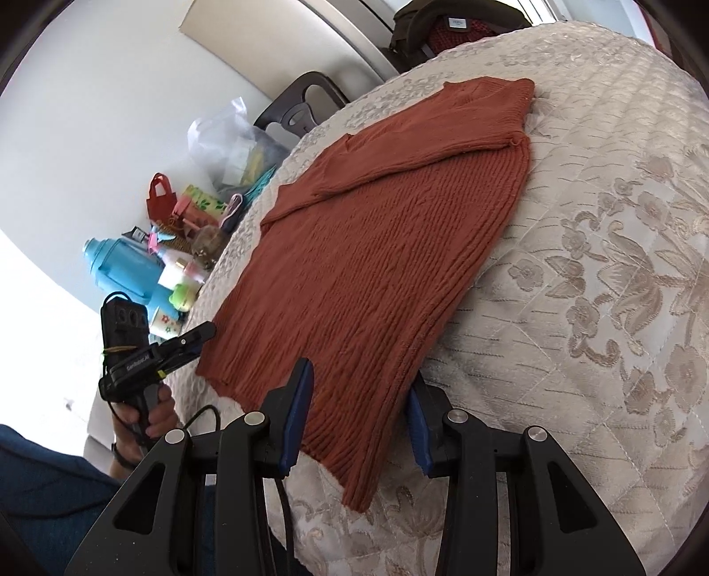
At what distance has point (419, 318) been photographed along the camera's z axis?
0.366ft

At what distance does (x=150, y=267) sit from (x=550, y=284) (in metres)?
0.806

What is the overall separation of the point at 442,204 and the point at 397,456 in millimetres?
139

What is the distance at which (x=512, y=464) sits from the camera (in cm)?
6.0

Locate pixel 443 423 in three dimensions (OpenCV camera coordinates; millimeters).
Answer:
(28, 39, 74)

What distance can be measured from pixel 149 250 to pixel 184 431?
2.394ft

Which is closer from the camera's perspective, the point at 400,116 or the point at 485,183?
the point at 485,183

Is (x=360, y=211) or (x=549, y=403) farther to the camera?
(x=360, y=211)

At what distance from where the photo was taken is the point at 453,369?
0.108 metres

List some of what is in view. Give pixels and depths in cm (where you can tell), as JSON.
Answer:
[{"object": "cover", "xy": [597, 265]}, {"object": "sweater", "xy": [380, 247], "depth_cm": 17.0}, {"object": "blue flask", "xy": [119, 265], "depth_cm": 52.0}]

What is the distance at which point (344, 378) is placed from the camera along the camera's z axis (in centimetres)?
13.5

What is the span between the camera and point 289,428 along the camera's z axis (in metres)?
0.076

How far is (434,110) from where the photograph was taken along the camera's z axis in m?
0.229

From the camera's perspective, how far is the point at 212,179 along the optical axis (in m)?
0.854

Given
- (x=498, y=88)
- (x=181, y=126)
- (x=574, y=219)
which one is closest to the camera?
(x=574, y=219)

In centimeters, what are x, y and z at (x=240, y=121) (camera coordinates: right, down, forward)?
(-40.6, -64.3, 78.0)

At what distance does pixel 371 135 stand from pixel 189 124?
3.379ft

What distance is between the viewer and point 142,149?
693 mm
